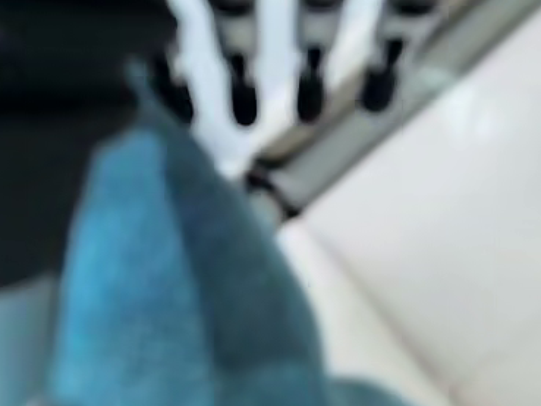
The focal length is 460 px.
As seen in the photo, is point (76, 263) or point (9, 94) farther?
point (76, 263)

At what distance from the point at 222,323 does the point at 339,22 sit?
8.8cm

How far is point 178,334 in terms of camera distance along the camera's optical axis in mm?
96

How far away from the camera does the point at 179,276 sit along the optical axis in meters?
0.099

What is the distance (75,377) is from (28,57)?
0.066 metres

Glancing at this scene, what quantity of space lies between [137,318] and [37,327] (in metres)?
0.025

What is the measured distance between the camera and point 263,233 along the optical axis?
11.0 cm

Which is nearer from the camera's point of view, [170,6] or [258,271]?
[170,6]

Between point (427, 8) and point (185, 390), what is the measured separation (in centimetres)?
9.9

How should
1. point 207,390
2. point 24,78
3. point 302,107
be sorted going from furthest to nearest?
point 302,107
point 207,390
point 24,78

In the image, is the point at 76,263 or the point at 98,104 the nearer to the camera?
the point at 98,104

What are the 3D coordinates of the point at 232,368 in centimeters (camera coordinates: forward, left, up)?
(9.6, 0.8, -3.4)

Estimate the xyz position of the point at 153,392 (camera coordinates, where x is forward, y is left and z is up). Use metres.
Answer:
(0.093, 0.023, -0.037)

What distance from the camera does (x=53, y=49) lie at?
52 mm

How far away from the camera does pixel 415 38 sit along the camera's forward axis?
0.399ft

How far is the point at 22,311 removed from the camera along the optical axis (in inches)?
2.77

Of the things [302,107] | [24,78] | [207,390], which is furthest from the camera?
[302,107]

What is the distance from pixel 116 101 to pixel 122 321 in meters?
0.052

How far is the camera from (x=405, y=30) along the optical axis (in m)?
0.116

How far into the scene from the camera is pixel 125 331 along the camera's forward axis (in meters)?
0.095

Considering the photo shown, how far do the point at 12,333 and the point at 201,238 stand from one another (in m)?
0.040

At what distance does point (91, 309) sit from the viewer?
96 millimetres

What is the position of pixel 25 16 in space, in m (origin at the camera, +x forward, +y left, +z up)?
(0.048, 0.025, 0.019)
